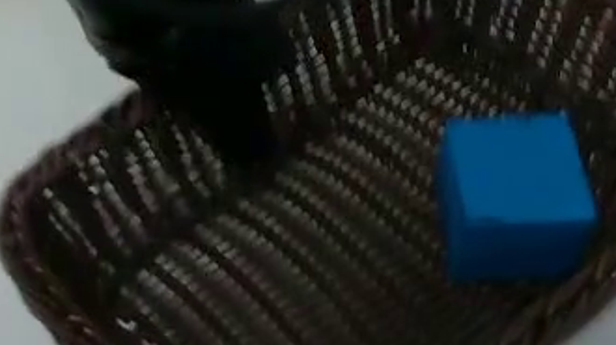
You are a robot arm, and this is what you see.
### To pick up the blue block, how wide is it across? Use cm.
6.4 cm

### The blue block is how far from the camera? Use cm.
48.7 cm

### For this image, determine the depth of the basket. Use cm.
48.3 cm

